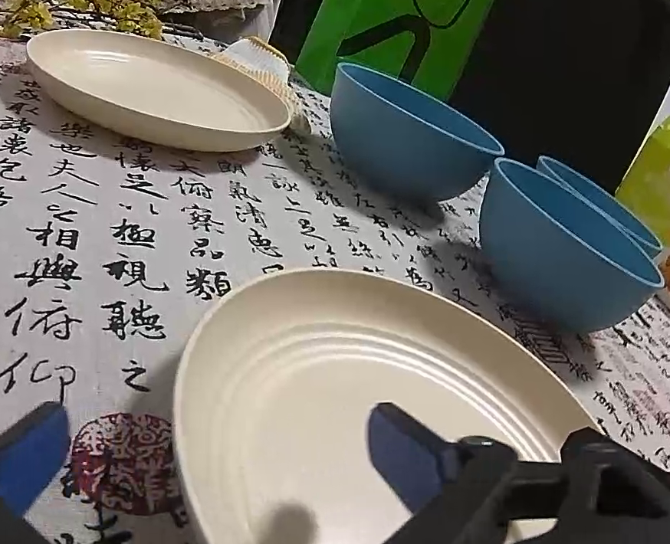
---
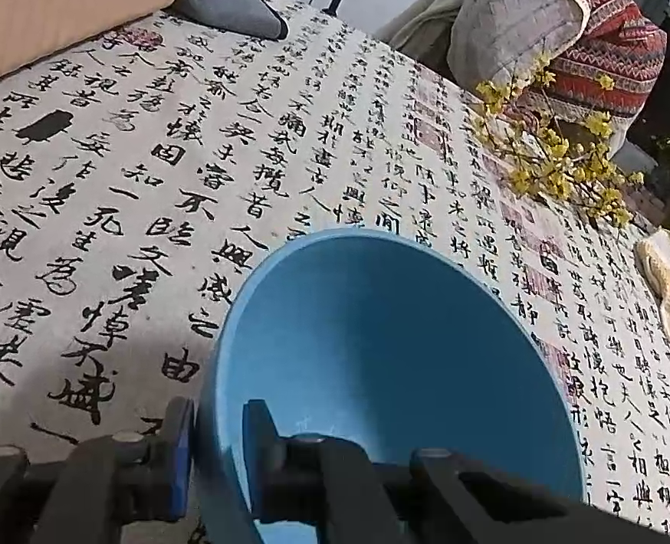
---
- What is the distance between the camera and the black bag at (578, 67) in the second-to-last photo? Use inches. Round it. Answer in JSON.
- {"value_in": 26}
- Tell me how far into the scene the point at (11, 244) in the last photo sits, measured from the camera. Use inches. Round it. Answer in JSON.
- {"value_in": 9}
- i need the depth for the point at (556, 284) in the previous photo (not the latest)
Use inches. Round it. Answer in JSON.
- {"value_in": 13}
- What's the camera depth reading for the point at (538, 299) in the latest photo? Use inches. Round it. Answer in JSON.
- {"value_in": 17}
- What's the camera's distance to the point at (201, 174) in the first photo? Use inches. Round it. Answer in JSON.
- {"value_in": 13}
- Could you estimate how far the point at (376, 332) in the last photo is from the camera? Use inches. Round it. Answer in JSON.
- {"value_in": 9}
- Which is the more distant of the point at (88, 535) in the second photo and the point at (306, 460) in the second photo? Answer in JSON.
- {"value": "point at (306, 460) in the second photo"}
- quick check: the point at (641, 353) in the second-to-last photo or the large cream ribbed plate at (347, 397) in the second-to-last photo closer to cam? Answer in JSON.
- {"value": "large cream ribbed plate at (347, 397) in the second-to-last photo"}
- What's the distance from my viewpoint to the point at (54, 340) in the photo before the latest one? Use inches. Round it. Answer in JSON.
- {"value_in": 7}
